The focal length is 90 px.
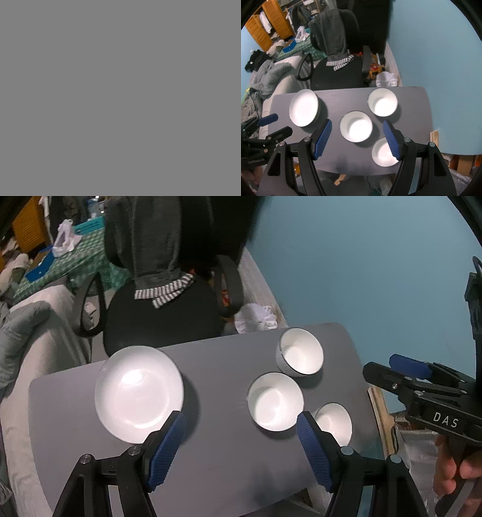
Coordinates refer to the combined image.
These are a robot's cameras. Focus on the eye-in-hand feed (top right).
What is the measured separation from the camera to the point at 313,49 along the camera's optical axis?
1.287m

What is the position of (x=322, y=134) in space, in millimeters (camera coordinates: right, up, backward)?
(-36, -38, -84)

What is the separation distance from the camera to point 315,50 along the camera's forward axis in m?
1.303

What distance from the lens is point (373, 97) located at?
14.25 inches

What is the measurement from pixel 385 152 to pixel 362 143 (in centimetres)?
9.6

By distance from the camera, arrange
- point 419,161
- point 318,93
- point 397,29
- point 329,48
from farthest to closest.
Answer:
1. point 329,48
2. point 397,29
3. point 318,93
4. point 419,161

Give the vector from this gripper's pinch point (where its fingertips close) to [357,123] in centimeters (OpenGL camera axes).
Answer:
(-0.3, -6.5, -23.0)

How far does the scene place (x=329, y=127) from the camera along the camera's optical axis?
0.107 meters

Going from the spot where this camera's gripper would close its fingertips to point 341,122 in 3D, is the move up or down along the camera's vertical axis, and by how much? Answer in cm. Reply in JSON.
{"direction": "down", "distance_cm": 5.4}

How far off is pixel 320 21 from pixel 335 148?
855mm

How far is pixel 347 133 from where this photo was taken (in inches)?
13.45

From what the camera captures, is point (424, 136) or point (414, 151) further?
point (424, 136)

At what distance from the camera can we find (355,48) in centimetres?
80.5

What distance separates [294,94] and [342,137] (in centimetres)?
37.0

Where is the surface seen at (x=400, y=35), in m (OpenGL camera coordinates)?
(0.333, 0.486, -0.548)

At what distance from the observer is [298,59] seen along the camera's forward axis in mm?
1027

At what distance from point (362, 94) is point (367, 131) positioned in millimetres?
164

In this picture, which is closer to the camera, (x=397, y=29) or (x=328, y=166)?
(x=328, y=166)

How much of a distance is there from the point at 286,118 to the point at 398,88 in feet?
2.018

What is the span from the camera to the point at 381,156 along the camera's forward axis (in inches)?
11.67

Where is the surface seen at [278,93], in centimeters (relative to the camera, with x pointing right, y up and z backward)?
(-92.2, 5.3, -78.2)

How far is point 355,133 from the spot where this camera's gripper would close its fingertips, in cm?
24.2

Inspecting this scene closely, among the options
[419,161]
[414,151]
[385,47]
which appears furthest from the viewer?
[385,47]

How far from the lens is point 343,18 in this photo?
515 mm

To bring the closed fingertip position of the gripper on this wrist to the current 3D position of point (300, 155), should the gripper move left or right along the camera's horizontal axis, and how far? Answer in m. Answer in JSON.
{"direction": "left", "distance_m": 0.047}

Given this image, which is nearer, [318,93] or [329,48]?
[318,93]

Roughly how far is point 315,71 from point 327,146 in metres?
0.683
